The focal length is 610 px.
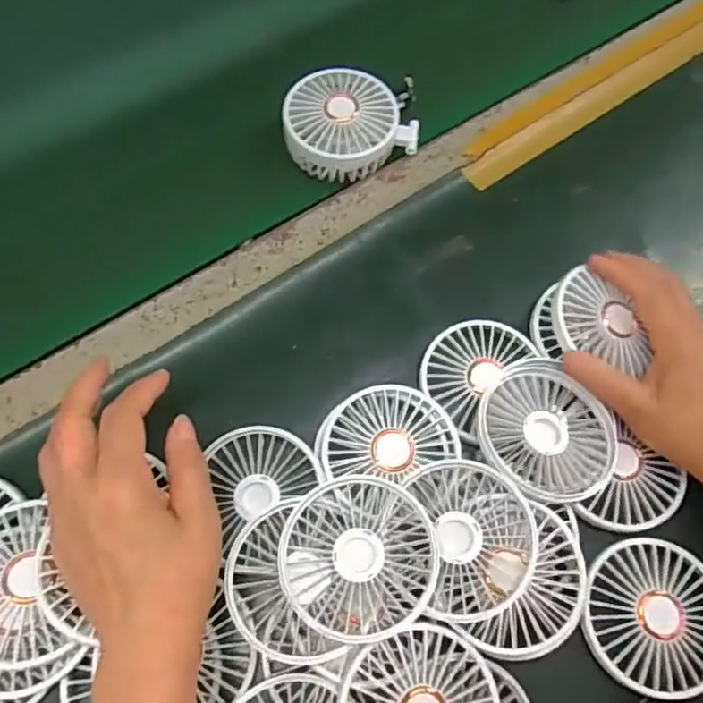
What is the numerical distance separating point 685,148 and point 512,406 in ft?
0.965

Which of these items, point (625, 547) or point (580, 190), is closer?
point (625, 547)

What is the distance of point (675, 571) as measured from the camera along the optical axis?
0.379 metres

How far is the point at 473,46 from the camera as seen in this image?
0.591m

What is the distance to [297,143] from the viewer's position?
1.527 feet

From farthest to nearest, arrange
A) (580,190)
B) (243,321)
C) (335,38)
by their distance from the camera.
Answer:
(335,38)
(580,190)
(243,321)

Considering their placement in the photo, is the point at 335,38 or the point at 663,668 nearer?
the point at 663,668

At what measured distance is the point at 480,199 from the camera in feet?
1.589

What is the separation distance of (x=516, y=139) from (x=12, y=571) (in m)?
0.473

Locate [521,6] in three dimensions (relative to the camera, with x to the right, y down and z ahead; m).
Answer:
(0.165, -0.335, 0.589)

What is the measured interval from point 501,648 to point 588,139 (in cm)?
39.9

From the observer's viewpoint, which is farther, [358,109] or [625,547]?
[358,109]

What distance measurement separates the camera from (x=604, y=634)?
36.5cm

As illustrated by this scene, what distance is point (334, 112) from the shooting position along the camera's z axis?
473 mm

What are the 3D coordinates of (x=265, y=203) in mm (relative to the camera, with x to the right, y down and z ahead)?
(-74, -127, 518)

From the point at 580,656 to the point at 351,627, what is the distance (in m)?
0.144

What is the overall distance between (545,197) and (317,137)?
0.614 feet

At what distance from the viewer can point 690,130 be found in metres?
0.518

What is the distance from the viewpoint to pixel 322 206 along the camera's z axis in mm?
481

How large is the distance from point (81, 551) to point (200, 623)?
69mm

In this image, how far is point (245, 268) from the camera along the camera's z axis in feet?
1.495

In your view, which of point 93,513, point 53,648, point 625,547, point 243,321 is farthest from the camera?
point 243,321

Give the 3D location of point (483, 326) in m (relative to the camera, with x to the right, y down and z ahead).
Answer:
(0.095, -0.018, 0.435)
